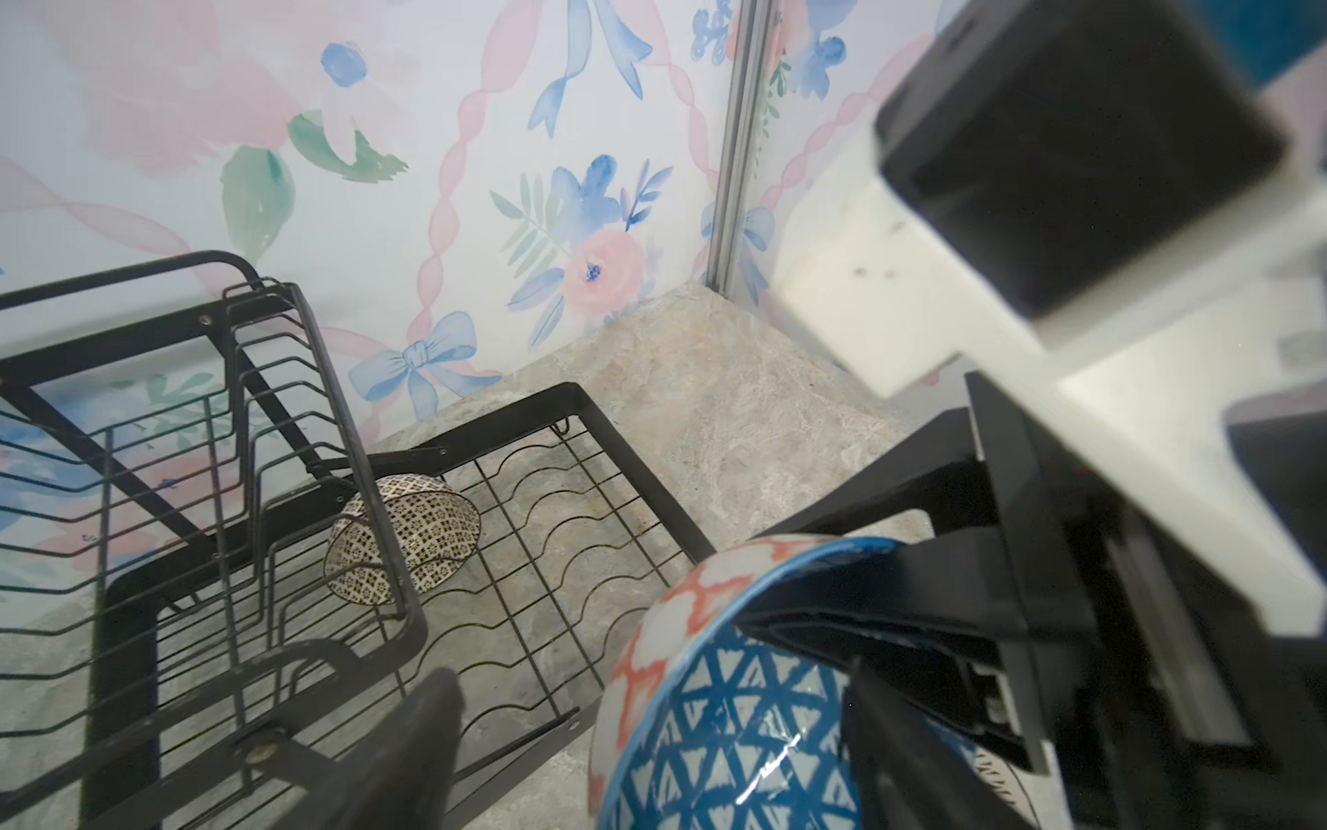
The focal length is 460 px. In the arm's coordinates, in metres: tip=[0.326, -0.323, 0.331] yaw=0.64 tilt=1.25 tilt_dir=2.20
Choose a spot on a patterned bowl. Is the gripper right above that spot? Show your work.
Patterned bowl: at (716, 750)
Spot straight below the gripper: (648, 693)
Offset right in the picture ≈ 0.024 m
Offset up in the picture ≈ 0.006 m (as if seen from straight overhead; perspective puts the point's pixel below the landing spot)
Picture right, in the arm's axes = (cos(yaw), sin(yaw)) = (cos(0.64), sin(0.64)) = (0.802, 0.597)
Picture up, in the arm's axes = (-sin(yaw), cos(yaw)) = (-0.597, 0.802)
Move = offset right · picture right + offset up · picture up = 0.024 · (0.802, 0.597) + 0.006 · (-0.597, 0.802) = (0.016, 0.019) m
New position = tip + move = (0.326, -0.323) + (0.016, 0.019) = (0.342, -0.304) m
Distance to move = √(0.016² + 0.019²) = 0.025 m
Lined up (within 0.02 m)? 0.025 ≥ 0.02, so no
